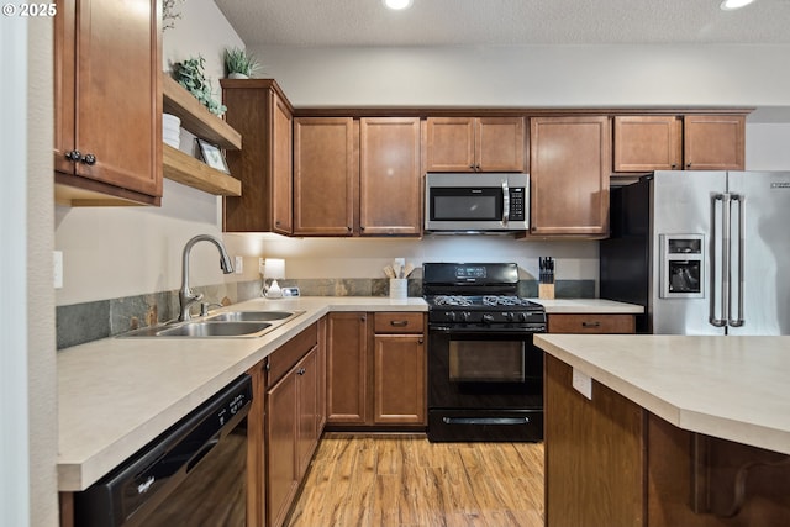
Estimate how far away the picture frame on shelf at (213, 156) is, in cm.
225.0
